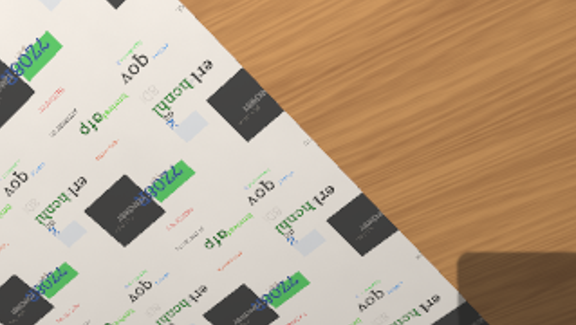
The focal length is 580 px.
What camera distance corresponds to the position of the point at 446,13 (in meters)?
0.236

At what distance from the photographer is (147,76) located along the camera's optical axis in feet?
0.770

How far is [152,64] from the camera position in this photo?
0.763 feet

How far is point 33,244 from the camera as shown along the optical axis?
0.859 feet

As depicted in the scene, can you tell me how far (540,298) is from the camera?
11.65 inches

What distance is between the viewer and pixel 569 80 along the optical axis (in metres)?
0.252

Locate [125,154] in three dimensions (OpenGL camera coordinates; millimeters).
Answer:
(-71, 4, -248)

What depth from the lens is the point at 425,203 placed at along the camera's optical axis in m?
0.270

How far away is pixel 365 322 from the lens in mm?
294

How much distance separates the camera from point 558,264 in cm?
28.9
